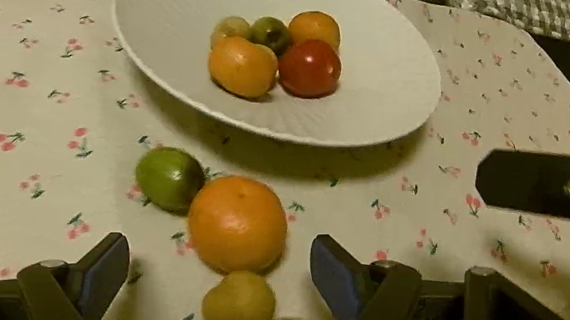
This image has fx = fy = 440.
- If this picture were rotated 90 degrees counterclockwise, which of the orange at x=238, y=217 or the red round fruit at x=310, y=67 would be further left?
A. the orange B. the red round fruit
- B
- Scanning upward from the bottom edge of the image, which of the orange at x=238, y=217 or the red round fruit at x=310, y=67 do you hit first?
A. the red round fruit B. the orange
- B
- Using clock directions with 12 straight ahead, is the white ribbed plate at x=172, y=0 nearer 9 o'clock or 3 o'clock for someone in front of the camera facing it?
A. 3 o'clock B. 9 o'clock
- A
